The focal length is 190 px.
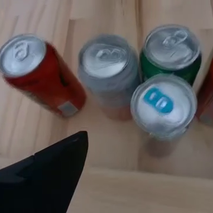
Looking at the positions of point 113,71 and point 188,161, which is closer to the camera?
point 113,71

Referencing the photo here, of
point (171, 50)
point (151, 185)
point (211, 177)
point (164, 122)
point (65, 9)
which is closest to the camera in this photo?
point (164, 122)

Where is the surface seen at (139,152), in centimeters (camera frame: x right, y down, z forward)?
(4.8, 6.6, 27.0)

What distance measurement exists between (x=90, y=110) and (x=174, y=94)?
18.0 cm

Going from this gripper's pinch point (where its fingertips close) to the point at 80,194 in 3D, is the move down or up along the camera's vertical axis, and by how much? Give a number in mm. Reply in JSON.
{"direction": "down", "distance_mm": 82}

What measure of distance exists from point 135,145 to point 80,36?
236 mm

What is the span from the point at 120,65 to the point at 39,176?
0.14 metres

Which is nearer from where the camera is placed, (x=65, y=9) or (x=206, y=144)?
(x=206, y=144)

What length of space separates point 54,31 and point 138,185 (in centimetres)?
33.1

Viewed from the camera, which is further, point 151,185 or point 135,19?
point 135,19

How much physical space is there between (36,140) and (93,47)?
18.2 centimetres

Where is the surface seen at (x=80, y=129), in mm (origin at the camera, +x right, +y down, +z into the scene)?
(-39, 36, 305)

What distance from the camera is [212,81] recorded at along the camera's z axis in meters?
0.18

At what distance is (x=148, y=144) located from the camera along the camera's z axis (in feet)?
0.89

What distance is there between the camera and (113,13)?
0.38 meters

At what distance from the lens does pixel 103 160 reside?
0.913ft

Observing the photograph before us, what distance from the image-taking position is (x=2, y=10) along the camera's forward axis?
45.5 cm

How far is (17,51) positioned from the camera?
0.23m

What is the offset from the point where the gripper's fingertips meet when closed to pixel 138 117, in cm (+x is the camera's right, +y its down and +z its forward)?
(-0.2, -1.1, 4.9)

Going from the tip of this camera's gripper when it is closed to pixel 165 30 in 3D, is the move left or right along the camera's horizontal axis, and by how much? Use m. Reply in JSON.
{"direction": "right", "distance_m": 0.032}

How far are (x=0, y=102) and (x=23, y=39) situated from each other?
0.558 feet

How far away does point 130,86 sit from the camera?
8.00 inches

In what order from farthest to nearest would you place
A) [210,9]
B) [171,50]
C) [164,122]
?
1. [210,9]
2. [171,50]
3. [164,122]

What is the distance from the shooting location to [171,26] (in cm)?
19.0

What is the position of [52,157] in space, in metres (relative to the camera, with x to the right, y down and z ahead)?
(-0.020, 0.019, 0.076)

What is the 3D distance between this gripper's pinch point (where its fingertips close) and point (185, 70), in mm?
97

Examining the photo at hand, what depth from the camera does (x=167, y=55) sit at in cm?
17.8
